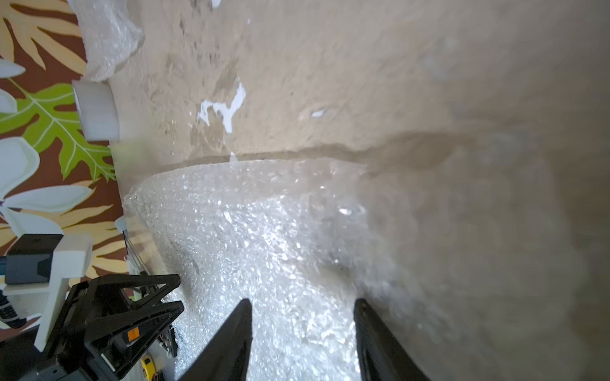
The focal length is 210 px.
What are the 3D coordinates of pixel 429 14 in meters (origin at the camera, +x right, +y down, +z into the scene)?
(0.037, -0.048, 0.063)

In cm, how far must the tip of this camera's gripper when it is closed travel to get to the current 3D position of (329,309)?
2.7

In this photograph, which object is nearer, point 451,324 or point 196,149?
point 451,324

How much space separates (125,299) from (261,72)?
0.31 m

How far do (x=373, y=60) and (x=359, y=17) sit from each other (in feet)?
0.05

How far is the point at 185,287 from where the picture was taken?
289 millimetres

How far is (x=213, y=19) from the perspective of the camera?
13.5cm

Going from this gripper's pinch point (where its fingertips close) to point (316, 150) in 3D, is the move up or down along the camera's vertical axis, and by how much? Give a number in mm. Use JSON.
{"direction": "up", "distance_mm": 68}

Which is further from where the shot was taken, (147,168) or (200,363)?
(147,168)

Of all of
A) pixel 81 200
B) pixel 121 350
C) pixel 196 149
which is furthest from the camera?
pixel 81 200

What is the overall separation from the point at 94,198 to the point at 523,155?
78.9cm

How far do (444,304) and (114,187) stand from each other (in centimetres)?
76.6

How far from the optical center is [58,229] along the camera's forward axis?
523 millimetres

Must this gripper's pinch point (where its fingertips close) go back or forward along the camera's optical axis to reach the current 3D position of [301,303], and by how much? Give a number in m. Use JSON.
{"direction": "forward", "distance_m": 0.036}

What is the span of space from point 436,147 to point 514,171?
2.0cm

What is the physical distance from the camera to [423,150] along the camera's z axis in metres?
0.07

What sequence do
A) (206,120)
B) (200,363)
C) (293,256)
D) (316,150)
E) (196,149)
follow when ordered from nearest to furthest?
(200,363), (316,150), (293,256), (206,120), (196,149)

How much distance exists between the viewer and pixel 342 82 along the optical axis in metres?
0.09

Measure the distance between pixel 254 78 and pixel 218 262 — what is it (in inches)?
6.19

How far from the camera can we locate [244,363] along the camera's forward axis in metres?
0.08

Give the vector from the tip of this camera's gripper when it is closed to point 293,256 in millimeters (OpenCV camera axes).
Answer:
(-6, -14, 33)

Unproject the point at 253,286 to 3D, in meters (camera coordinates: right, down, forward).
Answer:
(-0.038, 0.070, 0.166)

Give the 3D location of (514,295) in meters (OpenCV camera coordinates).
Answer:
(0.061, 0.028, 0.062)

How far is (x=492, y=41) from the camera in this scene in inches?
2.17

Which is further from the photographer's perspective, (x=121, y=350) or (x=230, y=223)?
(x=121, y=350)

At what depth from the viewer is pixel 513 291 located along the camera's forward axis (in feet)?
0.20

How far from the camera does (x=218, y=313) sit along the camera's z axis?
0.22 meters
